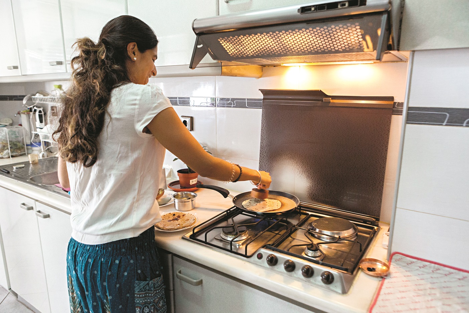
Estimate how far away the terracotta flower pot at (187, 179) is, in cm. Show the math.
Opposite edges: (177, 174), (198, 174)
Actual size ≈ 10.8 cm
Size in pixels = 198 − 177 = 21 px
Focal length ≈ 320 px
Distance from the camera = focal length × actual size ÷ size in pixels = 320 × 10.8 ÷ 21 = 164.6 cm
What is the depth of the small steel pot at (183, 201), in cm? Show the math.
Opposite edges: (173, 196), (197, 196)
Actual size ≈ 10.9 cm
Size in pixels = 197 − 173 = 24 px
Distance from the camera = focal length × actual size ÷ size in pixels = 320 × 10.9 ÷ 24 = 145.3 cm
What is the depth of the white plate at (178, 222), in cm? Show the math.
Opposite edges: (154, 224), (197, 217)
Actual size ≈ 16.7 cm
Size in pixels = √((197 − 154)² + (224 − 217)²) = 44 px
Distance from the camera = focal length × actual size ÷ size in pixels = 320 × 16.7 ÷ 44 = 121.5 cm
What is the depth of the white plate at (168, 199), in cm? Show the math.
Opposite edges: (159, 206), (176, 192)
Actual size ≈ 11.4 cm
Size in pixels = √((176 − 159)² + (206 − 192)²) = 22 px
Distance from the camera = focal length × actual size ÷ size in pixels = 320 × 11.4 ÷ 22 = 165.8 cm
